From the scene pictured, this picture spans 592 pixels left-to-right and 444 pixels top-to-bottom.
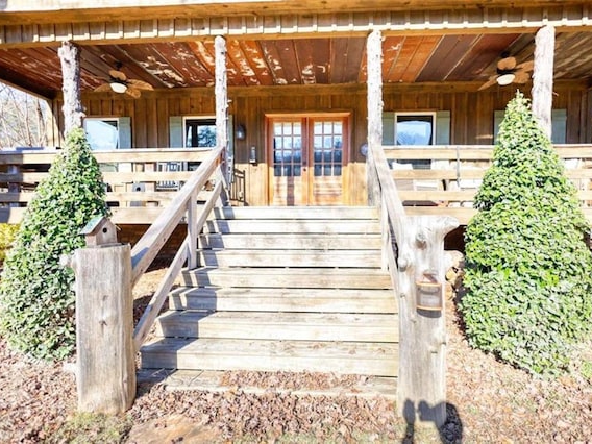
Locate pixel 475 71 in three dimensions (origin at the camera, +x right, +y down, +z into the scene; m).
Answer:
(3.06, -2.56, 5.95)

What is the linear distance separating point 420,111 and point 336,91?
164cm

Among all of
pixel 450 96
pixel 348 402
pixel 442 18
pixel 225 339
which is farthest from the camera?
pixel 450 96

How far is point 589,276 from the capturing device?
2496 millimetres

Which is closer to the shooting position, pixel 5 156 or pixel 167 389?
pixel 167 389

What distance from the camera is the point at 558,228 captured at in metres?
2.50

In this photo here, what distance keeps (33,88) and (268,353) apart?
7.26 meters

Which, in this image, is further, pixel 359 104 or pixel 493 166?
pixel 359 104

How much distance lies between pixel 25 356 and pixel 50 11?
3.88 metres

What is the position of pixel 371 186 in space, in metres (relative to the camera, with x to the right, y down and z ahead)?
(0.89, -0.42, 4.13)

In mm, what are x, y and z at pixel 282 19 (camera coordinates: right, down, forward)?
(-151, -2419, 4252)

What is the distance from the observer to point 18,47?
15.5ft

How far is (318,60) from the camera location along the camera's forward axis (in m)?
5.52

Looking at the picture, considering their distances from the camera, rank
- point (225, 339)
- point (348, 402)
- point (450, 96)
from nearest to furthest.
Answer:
point (348, 402), point (225, 339), point (450, 96)

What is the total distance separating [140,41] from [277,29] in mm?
1751

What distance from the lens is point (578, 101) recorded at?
21.1ft

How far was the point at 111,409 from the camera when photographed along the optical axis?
2.05 m

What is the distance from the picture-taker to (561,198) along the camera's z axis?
2.59m

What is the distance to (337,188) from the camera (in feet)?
22.7

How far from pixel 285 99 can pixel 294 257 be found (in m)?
4.42

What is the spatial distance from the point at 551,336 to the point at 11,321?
3.87 meters

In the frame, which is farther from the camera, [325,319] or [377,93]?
[377,93]

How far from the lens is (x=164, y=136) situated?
23.5 feet
